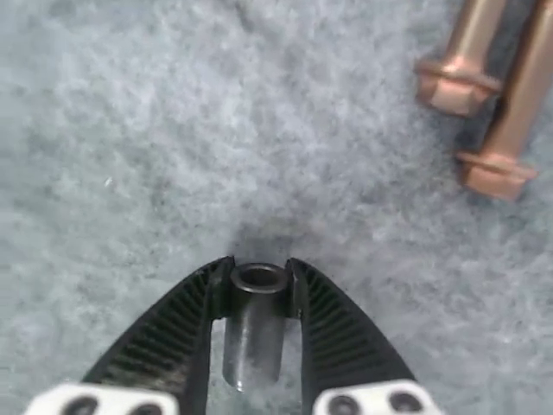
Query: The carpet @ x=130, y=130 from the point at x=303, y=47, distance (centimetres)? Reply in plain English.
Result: The carpet @ x=130, y=130 and the point at x=303, y=47 sit about 5.5 centimeters from each other.
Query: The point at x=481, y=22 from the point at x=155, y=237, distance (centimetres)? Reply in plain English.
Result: The point at x=481, y=22 and the point at x=155, y=237 sit about 10.9 centimeters from each other.
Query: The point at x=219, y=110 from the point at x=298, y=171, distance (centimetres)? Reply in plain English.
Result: The point at x=219, y=110 and the point at x=298, y=171 sit about 2.9 centimeters from each other.
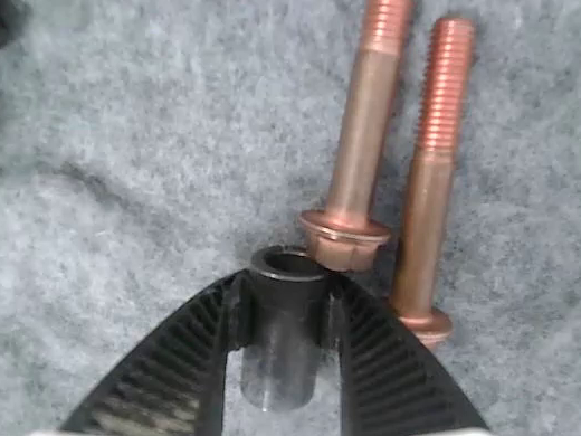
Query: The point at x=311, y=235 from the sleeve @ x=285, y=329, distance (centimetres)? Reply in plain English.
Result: The point at x=311, y=235 and the sleeve @ x=285, y=329 sit about 2.3 centimeters from each other.
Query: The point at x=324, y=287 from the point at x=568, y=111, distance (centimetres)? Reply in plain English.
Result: The point at x=324, y=287 and the point at x=568, y=111 sit about 7.6 centimeters from each other.
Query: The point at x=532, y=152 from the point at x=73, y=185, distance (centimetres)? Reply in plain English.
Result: The point at x=532, y=152 and the point at x=73, y=185 sit about 11.8 centimeters from each other.
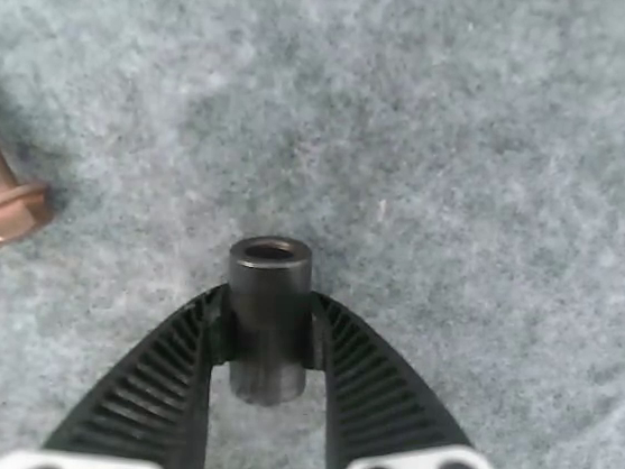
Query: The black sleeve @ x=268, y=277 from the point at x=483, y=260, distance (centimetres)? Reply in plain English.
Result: The black sleeve @ x=268, y=277 and the point at x=483, y=260 sit about 5.4 centimeters from each other.
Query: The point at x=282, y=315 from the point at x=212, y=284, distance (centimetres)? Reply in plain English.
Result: The point at x=282, y=315 and the point at x=212, y=284 sit about 2.4 centimeters from each other.
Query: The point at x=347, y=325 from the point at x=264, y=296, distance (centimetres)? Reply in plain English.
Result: The point at x=347, y=325 and the point at x=264, y=296 sit about 1.9 centimeters from each other.
